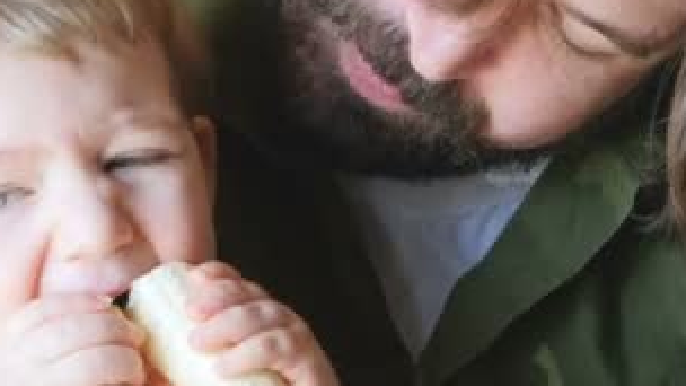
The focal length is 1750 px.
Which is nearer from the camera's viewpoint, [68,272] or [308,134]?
[68,272]

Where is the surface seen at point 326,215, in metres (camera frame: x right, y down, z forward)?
(-0.01, 0.02, 1.33)

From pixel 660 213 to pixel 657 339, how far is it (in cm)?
9

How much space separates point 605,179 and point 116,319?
1.53 ft

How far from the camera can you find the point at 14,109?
3.43ft

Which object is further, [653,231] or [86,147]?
[653,231]

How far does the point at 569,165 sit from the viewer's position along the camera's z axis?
133 cm

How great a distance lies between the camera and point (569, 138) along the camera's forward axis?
4.28ft

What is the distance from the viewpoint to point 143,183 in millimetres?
1068

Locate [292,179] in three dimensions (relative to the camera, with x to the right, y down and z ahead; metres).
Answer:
(-0.04, -0.01, 1.35)

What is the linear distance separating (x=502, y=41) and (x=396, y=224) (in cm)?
21

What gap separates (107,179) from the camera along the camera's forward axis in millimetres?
1052

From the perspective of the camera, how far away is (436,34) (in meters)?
1.17

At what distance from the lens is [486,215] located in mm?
1355

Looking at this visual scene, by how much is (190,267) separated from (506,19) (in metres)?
0.29

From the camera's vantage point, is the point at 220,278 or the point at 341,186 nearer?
the point at 220,278

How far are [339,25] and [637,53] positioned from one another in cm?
22

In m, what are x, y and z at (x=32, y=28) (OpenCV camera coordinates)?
(-0.19, -0.10, 1.07)

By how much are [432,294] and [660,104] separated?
228 mm

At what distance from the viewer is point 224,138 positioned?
52.8 inches

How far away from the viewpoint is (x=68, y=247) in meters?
1.03
